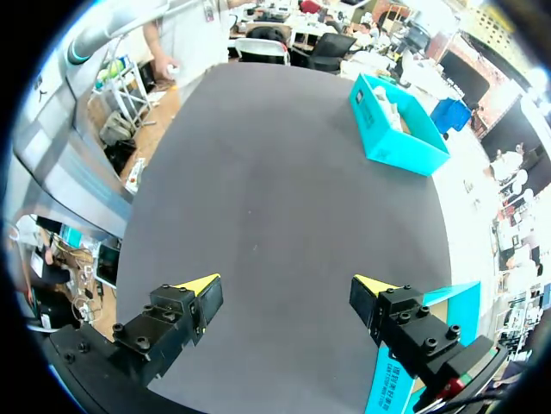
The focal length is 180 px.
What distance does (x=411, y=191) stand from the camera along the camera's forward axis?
487 mm

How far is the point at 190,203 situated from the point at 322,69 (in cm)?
173.4

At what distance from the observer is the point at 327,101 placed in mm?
596

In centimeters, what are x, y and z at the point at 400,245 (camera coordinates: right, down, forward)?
(30.1, 8.8, 41.0)

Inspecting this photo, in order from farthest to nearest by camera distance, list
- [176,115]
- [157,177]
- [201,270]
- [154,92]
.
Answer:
[154,92], [176,115], [157,177], [201,270]

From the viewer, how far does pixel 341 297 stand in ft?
1.132

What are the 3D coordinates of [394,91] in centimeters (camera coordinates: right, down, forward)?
(46.3, -51.9, 55.3)

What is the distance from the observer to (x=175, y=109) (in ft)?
4.881

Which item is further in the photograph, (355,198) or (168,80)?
(168,80)

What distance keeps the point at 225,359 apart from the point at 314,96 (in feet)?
2.801

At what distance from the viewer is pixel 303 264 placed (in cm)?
36.3

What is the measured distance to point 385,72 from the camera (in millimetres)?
2436

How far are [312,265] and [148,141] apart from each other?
1896mm

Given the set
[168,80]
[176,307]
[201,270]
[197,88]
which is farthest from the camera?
[168,80]

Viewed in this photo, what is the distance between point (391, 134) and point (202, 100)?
0.633 meters

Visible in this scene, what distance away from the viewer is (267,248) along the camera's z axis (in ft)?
1.197

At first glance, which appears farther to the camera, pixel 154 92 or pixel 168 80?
pixel 168 80

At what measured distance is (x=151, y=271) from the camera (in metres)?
0.303

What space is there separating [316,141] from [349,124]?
176 millimetres

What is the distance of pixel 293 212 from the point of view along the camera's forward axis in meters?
0.403

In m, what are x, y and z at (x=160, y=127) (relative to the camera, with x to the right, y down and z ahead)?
(-1.311, -0.876, 1.383)

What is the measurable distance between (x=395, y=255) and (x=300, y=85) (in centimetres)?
71.0
